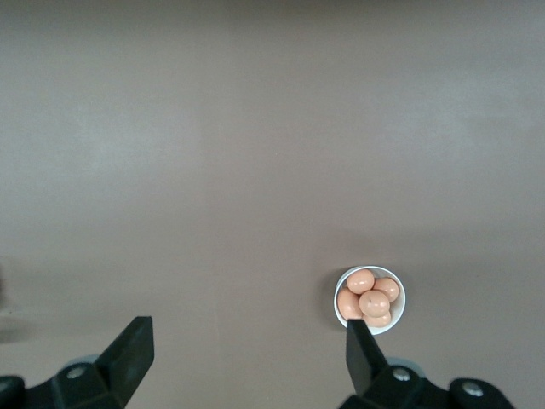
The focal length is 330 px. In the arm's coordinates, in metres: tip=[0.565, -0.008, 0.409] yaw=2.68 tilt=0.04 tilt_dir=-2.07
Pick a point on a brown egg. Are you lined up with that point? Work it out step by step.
Brown egg: at (387, 285)
Where the gripper would land: (265, 223)
Gap right in the picture: about 0.198 m
Gap up in the picture: about -0.102 m
Picture right, in the arm's axes = (cos(yaw), sin(yaw)) = (cos(2.68), sin(2.68)) = (-0.895, 0.445)
Picture up, in the arm's axes = (-sin(yaw), cos(yaw)) = (-0.445, -0.895)
Move = gap right * picture right + gap up * picture up = 0.198 * (-0.895, 0.445) + (-0.102) * (-0.445, -0.895) = (-0.132, 0.179) m
New position = tip + move = (0.565, -0.008) + (-0.132, 0.179) = (0.433, 0.171) m
Length of the move = sqrt((-0.132)^2 + 0.179^2) = 0.222 m
Lined up (within 0.02 m)? 0.222 >= 0.02, so no
